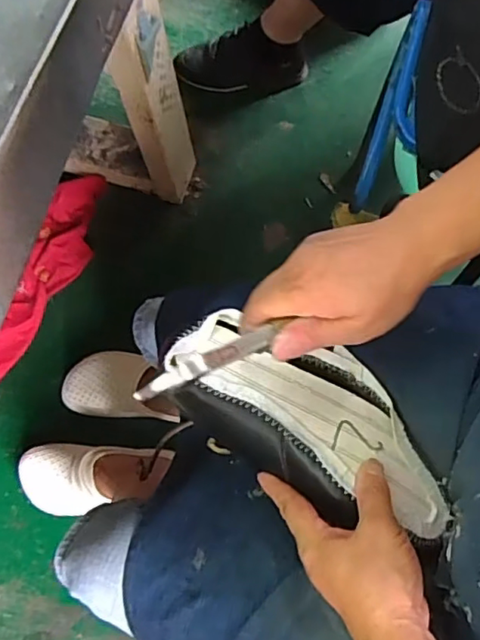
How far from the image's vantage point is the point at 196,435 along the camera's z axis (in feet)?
1.746

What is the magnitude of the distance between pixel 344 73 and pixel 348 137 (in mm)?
152

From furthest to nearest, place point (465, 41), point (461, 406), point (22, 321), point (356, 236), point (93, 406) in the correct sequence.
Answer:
point (22, 321) → point (93, 406) → point (465, 41) → point (461, 406) → point (356, 236)

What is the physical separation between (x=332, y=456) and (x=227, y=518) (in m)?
0.117

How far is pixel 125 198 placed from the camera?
1.100 meters

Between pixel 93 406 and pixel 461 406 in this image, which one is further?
pixel 93 406

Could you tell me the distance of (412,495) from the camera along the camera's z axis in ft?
1.337

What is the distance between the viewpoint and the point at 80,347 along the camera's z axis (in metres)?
1.079

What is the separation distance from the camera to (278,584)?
41.6 centimetres

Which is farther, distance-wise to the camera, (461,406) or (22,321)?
(22,321)

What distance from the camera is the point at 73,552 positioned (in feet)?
1.623

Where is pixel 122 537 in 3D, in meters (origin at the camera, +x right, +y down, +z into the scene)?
(-0.093, 0.181, 0.470)

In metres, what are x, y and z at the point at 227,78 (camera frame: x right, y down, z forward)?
(-0.016, -0.499, 1.207)

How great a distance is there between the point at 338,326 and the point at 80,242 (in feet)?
2.745

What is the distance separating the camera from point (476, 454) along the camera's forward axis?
1.211 feet

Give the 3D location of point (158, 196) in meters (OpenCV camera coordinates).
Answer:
(-0.146, -0.231, 1.111)

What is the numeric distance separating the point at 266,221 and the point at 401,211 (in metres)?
0.777

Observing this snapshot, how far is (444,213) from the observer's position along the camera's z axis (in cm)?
33.8

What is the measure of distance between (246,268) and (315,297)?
29.74 inches

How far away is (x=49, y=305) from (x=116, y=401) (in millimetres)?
237

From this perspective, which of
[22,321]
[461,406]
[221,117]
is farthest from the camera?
[221,117]

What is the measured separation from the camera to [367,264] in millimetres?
344

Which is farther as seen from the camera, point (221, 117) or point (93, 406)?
point (221, 117)
